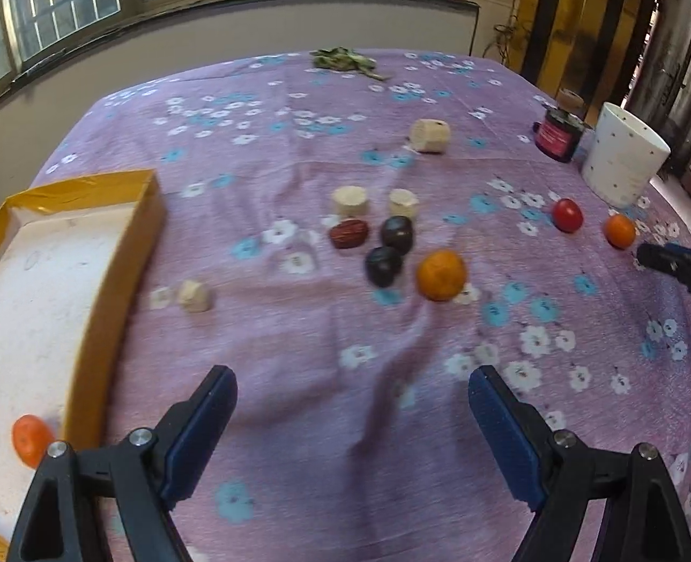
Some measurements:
What depth does the camera see the spot at (x=297, y=232) at?
0.239 meters.
how much behind the spot at (x=484, y=418) is the spot at (x=421, y=227)
0.150 meters.
How far back from the spot at (x=352, y=235) is the spot at (x=211, y=133) along the optical axis?
0.113 meters.
Work out how far the spot at (x=220, y=93) is from the camera's viewpoint.
0.416 meters.
What's the 3D distance the spot at (x=352, y=235) to the spot at (x=428, y=291)?
0.066 meters.
what depth is the spot at (x=428, y=291) at
0.201 meters.
